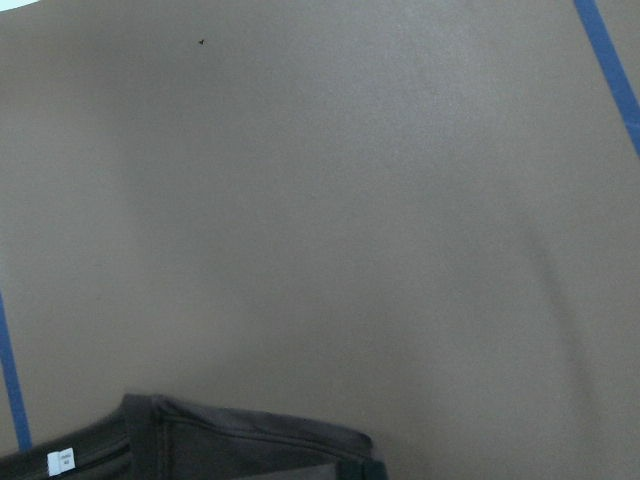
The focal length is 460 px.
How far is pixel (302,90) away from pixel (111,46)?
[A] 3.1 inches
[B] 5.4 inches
B
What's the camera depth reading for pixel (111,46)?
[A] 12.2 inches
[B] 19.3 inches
A
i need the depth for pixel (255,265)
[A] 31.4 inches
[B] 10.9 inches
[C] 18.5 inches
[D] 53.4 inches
B
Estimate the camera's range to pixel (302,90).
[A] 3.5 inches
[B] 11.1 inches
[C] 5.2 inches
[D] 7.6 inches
B
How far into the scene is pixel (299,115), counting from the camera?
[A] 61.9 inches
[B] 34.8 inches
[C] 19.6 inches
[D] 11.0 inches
D
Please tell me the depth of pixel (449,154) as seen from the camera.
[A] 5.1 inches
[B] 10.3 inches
B
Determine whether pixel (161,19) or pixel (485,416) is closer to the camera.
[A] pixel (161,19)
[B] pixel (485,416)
B
